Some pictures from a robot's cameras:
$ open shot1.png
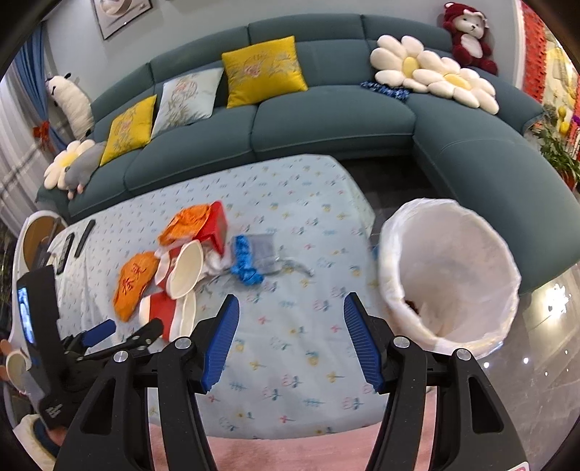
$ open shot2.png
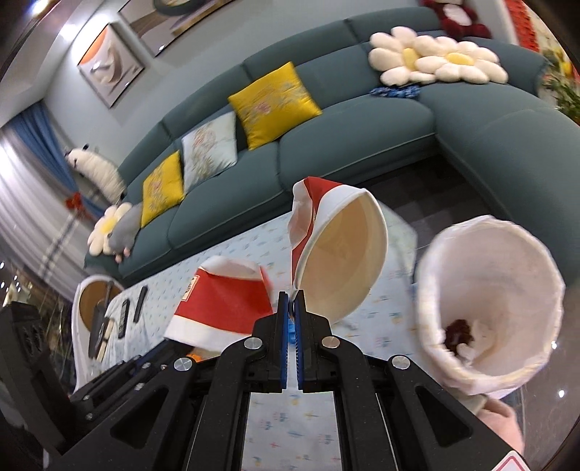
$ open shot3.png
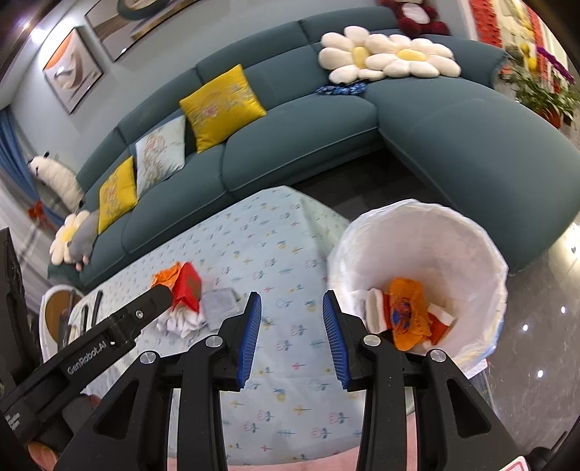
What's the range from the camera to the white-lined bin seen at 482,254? 241 millimetres
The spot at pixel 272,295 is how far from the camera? 354 millimetres
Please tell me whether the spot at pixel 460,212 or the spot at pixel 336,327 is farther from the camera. The spot at pixel 460,212
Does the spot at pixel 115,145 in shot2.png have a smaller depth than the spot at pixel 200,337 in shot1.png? No
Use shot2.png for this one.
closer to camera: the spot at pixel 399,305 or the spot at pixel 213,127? The spot at pixel 399,305
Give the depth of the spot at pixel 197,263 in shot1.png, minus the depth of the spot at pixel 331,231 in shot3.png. -240 millimetres
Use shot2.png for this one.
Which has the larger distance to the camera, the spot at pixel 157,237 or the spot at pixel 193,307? The spot at pixel 157,237
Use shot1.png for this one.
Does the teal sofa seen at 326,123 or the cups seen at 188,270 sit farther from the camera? The teal sofa
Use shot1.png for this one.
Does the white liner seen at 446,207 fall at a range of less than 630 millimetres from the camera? Yes
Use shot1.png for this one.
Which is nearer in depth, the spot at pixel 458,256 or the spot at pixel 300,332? The spot at pixel 300,332
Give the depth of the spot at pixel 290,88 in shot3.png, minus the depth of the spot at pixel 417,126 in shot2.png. 378 millimetres
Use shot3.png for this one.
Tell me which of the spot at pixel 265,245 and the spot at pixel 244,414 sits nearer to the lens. The spot at pixel 244,414
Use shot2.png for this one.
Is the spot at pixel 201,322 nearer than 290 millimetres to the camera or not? Yes
